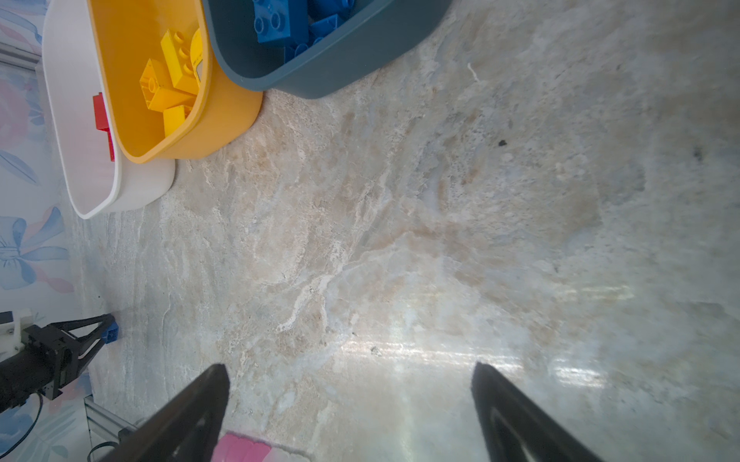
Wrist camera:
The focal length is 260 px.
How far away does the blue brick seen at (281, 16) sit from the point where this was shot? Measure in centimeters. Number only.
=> 16.6
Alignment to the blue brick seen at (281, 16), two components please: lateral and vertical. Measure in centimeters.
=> left 4.1, then up 12.8
